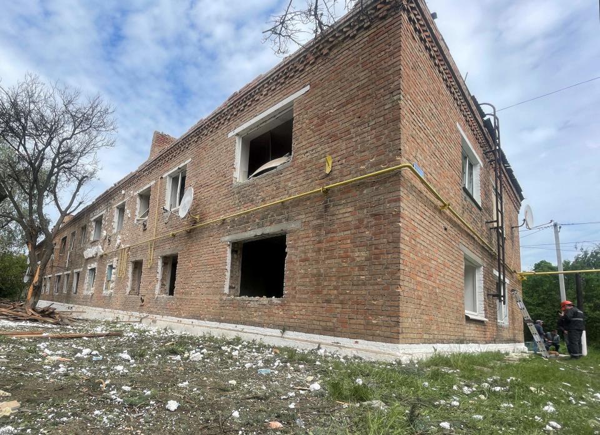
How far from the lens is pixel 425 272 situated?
5988 millimetres

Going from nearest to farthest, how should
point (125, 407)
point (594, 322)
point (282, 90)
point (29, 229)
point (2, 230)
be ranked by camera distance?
point (125, 407) < point (282, 90) < point (29, 229) < point (594, 322) < point (2, 230)

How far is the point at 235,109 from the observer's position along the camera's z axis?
9336 millimetres

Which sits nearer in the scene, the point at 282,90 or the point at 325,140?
the point at 325,140

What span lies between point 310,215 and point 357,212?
101cm

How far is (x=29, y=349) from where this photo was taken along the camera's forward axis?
5484 millimetres

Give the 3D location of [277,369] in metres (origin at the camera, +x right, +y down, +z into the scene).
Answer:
(-0.28, 1.93, 4.67)

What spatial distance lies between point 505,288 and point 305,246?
7.42 metres

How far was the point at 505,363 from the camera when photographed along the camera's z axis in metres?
6.51

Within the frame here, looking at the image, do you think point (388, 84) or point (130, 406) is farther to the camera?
point (388, 84)

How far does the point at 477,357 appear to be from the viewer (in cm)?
619

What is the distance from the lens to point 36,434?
259 centimetres

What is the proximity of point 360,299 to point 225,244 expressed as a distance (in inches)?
158

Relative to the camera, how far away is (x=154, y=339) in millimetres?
7426

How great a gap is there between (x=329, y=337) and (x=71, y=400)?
3.48 meters

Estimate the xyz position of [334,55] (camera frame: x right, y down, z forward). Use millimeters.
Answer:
(646, -3077, 6984)

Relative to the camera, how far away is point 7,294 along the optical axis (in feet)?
103

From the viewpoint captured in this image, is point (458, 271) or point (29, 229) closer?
point (458, 271)

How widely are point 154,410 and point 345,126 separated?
505cm

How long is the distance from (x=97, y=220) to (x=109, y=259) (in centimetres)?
455

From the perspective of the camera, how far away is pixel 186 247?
995 cm

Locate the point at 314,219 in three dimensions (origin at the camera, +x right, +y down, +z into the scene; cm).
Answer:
(26, 4, 645)

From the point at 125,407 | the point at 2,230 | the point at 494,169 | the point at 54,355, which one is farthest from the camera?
the point at 2,230
